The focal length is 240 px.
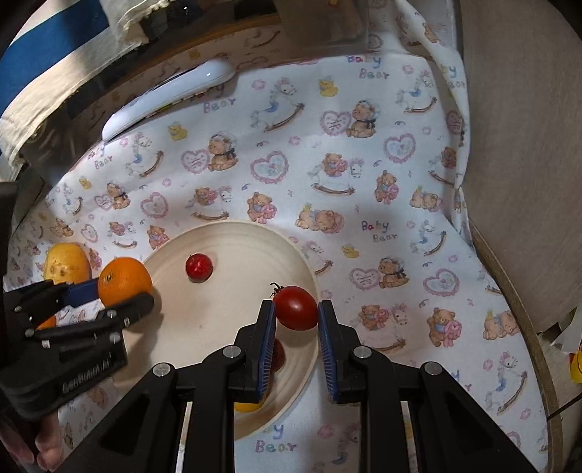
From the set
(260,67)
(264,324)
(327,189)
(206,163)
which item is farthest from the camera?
(327,189)

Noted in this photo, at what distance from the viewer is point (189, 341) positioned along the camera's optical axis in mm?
163

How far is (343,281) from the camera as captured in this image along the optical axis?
0.656 ft

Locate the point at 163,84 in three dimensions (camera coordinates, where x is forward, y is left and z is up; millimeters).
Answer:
(137, 102, 122)

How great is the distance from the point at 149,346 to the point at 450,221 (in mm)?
328

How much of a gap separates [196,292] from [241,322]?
0.06m

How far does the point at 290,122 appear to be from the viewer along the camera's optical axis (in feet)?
0.61

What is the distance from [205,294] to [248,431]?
0.401 ft

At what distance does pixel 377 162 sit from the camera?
208 millimetres

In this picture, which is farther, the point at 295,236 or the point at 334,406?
the point at 295,236

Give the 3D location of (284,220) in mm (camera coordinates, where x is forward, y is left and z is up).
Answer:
(244, 7, 17)

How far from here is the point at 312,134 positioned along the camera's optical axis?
195 millimetres

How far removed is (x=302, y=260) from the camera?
17.0 cm

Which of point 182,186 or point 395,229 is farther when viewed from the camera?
point 395,229

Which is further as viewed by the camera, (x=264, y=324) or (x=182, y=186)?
(x=182, y=186)

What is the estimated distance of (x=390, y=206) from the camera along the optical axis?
227 mm

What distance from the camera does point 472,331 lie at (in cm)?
13.1

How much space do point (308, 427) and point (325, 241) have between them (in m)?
0.17

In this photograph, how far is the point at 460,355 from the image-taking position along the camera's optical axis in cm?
12.3

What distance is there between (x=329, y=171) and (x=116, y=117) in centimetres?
21.0

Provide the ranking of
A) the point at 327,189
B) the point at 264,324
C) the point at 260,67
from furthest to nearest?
the point at 327,189, the point at 260,67, the point at 264,324

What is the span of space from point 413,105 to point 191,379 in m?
0.25

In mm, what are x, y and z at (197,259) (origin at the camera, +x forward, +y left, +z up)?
(197, 84, -20)
